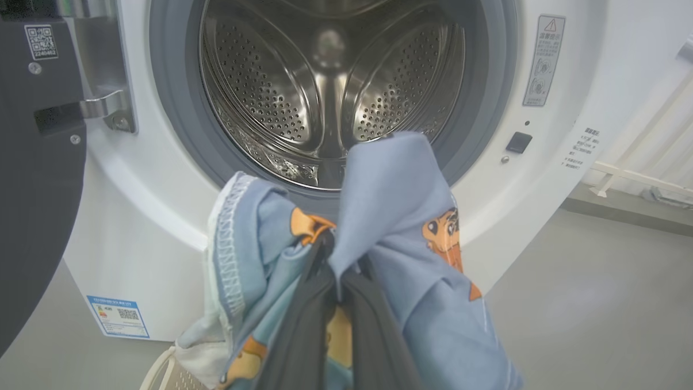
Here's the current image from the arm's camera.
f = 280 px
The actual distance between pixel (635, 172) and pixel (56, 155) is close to 1994 mm.
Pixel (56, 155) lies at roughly 196 mm from the camera.
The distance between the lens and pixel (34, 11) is 159 mm.
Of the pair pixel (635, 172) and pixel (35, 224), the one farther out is pixel (635, 172).
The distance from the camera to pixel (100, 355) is 431 mm.
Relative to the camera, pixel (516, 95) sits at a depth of 274 mm.
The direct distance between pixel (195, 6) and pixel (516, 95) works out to 300 mm.
